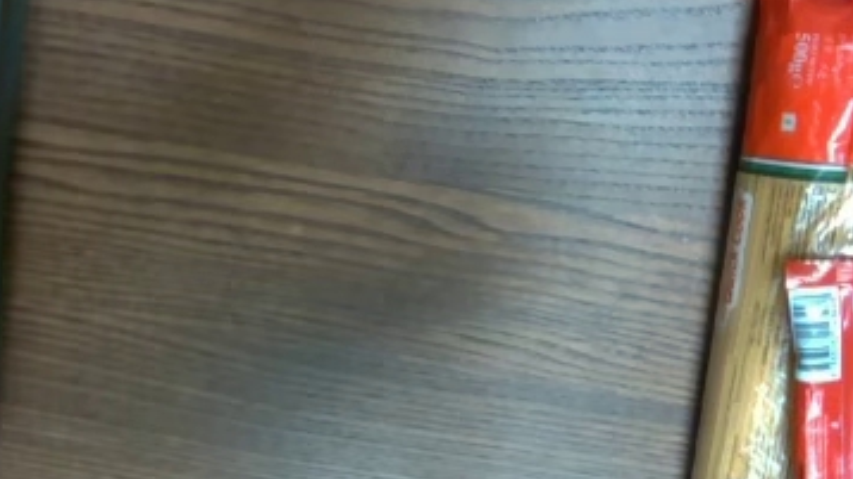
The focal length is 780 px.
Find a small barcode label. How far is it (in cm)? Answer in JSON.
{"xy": [818, 299], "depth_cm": 25.6}
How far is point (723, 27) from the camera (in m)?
0.271
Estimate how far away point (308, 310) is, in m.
0.299
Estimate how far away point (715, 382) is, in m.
0.294
